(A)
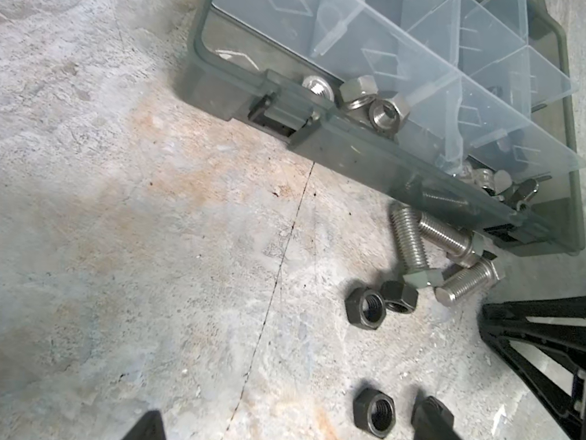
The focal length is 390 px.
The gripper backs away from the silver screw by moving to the left.
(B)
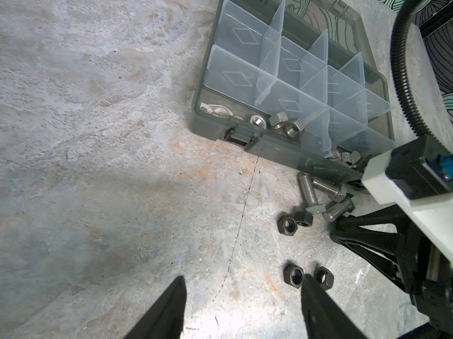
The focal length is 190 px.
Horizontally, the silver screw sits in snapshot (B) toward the right.
